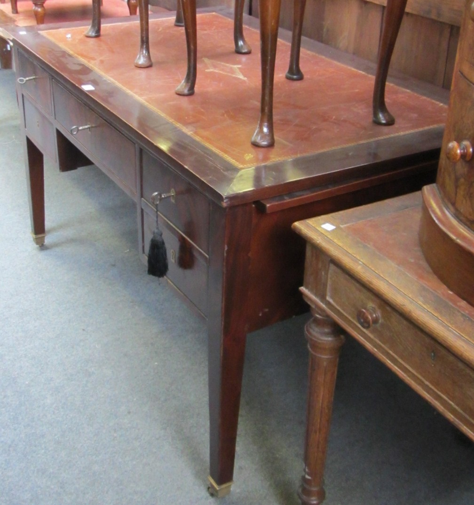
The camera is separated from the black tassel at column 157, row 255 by 97.2 inches.
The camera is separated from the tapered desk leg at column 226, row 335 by 92.1 inches.
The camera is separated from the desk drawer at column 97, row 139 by 108.7 inches.
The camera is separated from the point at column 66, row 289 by 137.2 inches.
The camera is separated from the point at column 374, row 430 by 112.7 inches.
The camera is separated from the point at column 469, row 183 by 74.0 inches.
